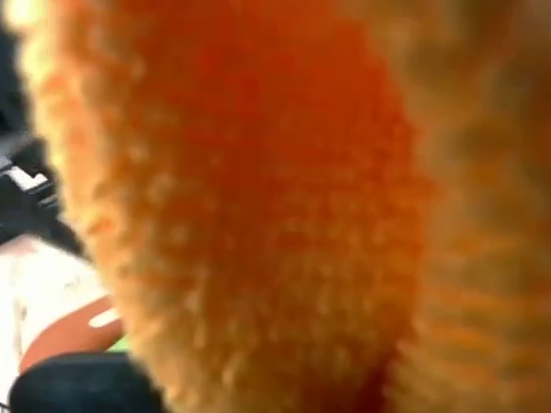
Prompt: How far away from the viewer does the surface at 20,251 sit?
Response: 598 mm

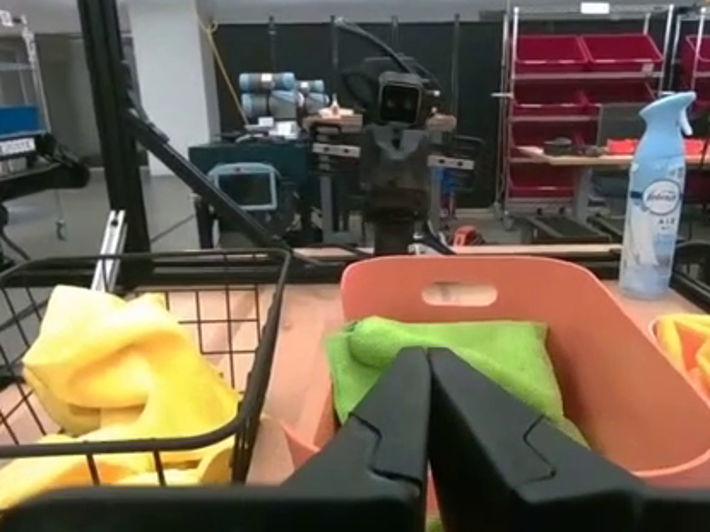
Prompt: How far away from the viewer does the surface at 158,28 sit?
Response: 4798 mm

